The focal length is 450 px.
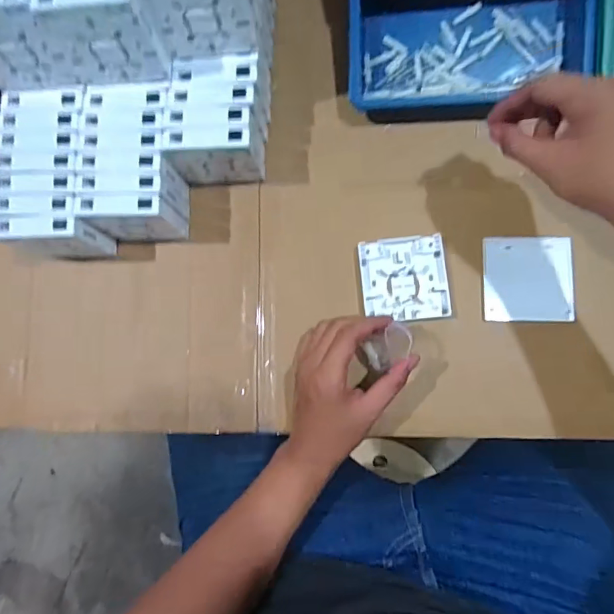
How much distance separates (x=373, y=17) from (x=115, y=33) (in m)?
0.27

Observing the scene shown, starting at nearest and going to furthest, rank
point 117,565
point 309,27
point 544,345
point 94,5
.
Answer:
point 94,5
point 544,345
point 309,27
point 117,565

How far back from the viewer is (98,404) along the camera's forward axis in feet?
1.69

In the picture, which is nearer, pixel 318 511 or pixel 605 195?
pixel 605 195

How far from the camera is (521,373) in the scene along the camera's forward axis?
1.510 ft

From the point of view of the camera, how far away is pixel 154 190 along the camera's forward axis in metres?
0.43

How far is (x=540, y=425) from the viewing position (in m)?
0.45

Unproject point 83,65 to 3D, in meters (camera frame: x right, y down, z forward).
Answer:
(-0.210, -0.227, 0.417)

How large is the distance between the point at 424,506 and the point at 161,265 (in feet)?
1.23

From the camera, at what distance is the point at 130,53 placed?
1.326 feet

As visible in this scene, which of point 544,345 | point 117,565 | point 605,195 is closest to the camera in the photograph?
point 605,195

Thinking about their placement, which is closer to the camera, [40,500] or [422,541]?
[422,541]

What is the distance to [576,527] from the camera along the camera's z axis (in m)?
0.41

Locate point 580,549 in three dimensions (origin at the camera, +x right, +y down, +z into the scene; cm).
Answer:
(24.2, 21.4, 40.3)

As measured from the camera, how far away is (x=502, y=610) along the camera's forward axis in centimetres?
36.2

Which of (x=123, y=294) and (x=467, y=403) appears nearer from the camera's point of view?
(x=467, y=403)

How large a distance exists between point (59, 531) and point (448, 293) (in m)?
1.29

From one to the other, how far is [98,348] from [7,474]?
1.03 metres

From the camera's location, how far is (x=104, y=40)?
0.39m

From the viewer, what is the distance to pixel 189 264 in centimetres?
50.9

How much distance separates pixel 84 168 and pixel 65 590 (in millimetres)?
1234

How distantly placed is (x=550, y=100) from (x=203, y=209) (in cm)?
35.0

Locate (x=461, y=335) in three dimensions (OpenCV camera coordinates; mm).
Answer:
(159, 29, 468)
